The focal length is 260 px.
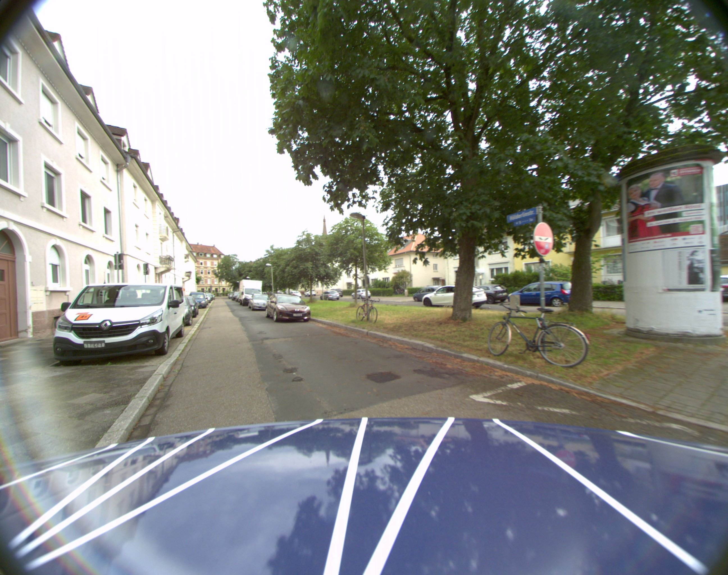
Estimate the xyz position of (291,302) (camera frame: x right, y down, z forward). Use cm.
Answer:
(-456, 75, 1584)

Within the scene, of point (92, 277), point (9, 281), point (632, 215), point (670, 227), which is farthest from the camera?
point (92, 277)

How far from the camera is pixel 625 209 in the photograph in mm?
5933

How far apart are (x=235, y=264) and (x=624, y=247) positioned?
280 ft

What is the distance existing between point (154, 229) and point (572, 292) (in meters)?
30.7

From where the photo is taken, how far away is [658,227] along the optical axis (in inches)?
213

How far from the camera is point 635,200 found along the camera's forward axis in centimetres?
572

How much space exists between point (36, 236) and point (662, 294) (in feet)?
59.3

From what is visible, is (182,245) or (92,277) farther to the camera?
(182,245)

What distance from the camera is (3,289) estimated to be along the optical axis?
7.74 m

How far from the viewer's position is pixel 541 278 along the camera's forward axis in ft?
73.6

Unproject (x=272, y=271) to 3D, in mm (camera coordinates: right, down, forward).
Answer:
(-12193, -2451, 33317)

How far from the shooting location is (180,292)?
32.3 ft

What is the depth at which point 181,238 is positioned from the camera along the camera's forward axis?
130ft

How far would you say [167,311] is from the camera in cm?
697

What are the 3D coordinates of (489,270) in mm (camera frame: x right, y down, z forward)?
(14100, -2243, 29171)

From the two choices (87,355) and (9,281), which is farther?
(9,281)

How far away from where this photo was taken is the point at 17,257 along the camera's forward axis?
319 inches

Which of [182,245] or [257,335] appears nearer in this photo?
[257,335]

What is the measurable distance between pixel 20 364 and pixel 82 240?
28.0 feet

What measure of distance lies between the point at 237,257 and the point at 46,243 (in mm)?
74930

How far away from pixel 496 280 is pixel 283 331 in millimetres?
21925

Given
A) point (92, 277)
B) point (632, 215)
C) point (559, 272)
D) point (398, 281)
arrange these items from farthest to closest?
point (398, 281)
point (559, 272)
point (92, 277)
point (632, 215)
